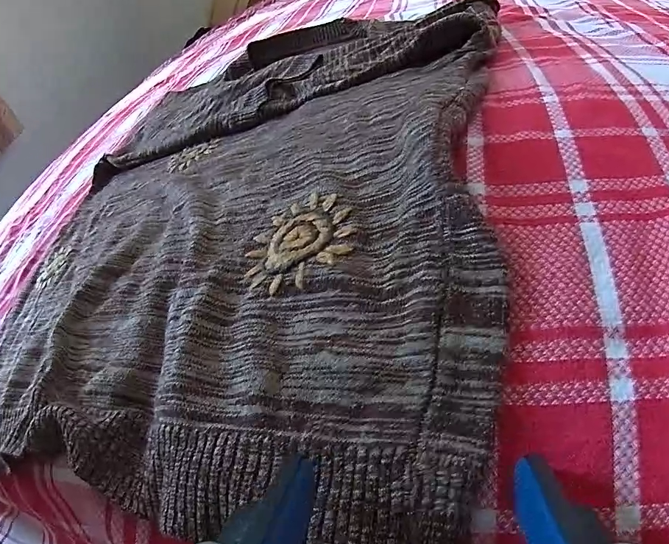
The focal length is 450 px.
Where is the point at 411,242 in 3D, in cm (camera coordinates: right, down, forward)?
(2.9, -1.1, 16.9)

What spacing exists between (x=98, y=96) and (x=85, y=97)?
0.289 ft

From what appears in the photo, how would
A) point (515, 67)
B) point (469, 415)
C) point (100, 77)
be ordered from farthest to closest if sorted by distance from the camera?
point (100, 77), point (515, 67), point (469, 415)

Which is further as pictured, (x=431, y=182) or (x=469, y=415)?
(x=431, y=182)

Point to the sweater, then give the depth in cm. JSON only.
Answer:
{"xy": [274, 311], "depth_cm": 18.1}

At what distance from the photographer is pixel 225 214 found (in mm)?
249

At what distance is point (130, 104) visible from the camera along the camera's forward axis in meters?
0.848

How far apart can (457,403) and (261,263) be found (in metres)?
0.114

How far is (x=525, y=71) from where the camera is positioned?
0.818 ft

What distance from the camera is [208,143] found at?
382 millimetres

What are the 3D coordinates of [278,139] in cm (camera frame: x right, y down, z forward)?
(-4.1, -9.2, 30.4)

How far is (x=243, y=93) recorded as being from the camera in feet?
1.454

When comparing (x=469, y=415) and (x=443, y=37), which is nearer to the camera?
(x=469, y=415)

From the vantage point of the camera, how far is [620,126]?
172mm

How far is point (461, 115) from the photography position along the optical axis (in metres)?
0.207

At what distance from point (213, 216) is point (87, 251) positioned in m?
0.151

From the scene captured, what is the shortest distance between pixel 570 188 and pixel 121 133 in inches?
27.54

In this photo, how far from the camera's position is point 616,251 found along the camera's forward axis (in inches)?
5.24
